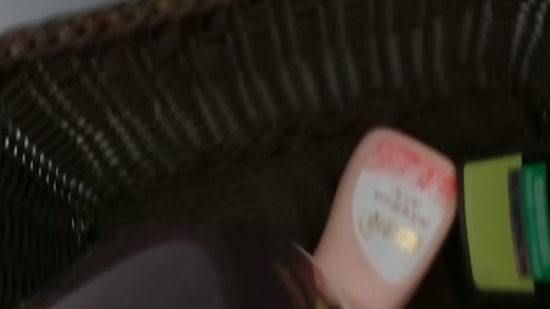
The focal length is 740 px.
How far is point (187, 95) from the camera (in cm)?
36.8
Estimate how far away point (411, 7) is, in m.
0.352
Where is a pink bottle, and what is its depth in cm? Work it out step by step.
Position in the image: (394, 202)
Edge pixels: (329, 220), (426, 269)
Apparent span = √((426 − 329)² + (269 − 220)²) = 109 px
True span ≈ 4.7 cm
Depth = focal length × true span / apparent span = 740 × 4.7 / 109 = 31.9 cm
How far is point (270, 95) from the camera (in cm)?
38.0
